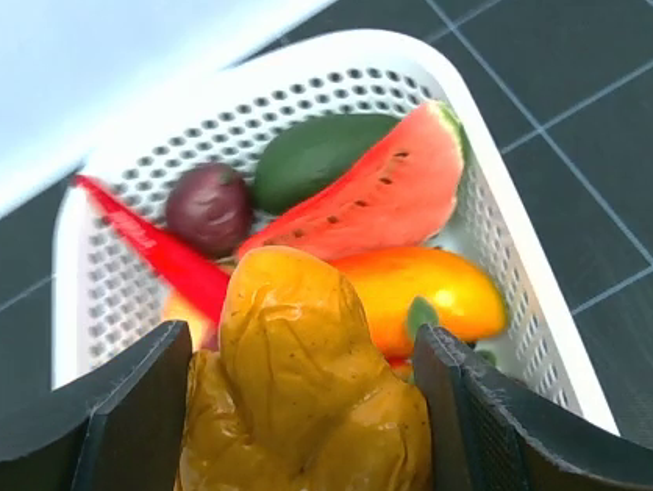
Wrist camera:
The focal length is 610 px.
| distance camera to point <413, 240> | 32.6 cm |
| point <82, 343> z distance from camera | 32.2 cm |
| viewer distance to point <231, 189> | 35.8 cm |
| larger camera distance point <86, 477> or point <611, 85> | point <611, 85> |
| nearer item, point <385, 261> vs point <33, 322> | point <385, 261> |
